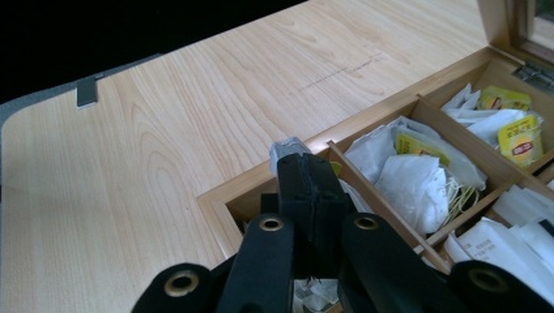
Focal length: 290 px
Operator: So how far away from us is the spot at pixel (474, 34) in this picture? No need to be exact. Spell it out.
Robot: Thirty-three centimetres
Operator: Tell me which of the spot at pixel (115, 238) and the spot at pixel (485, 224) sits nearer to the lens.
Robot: The spot at pixel (485, 224)
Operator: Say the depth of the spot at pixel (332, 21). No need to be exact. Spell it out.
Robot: Thirty-seven centimetres
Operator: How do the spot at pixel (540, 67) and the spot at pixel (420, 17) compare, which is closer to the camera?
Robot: The spot at pixel (540, 67)
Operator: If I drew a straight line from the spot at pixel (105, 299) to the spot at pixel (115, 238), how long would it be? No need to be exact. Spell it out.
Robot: Four centimetres
